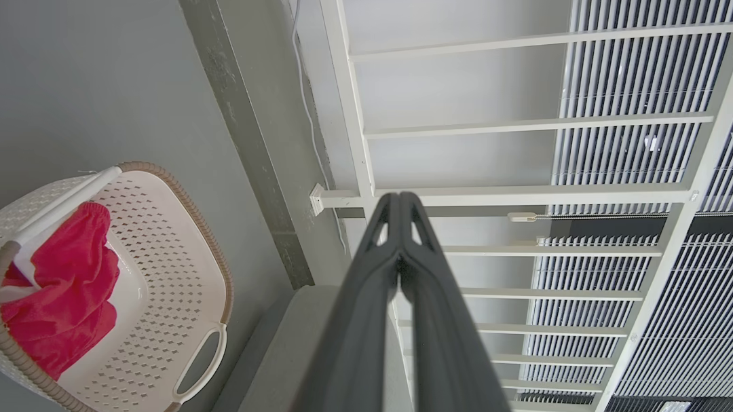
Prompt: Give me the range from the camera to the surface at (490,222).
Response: 1162 mm

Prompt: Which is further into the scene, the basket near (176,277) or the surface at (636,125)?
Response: The surface at (636,125)

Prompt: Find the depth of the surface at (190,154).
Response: 641 mm

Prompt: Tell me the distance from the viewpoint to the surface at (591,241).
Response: 1061 mm

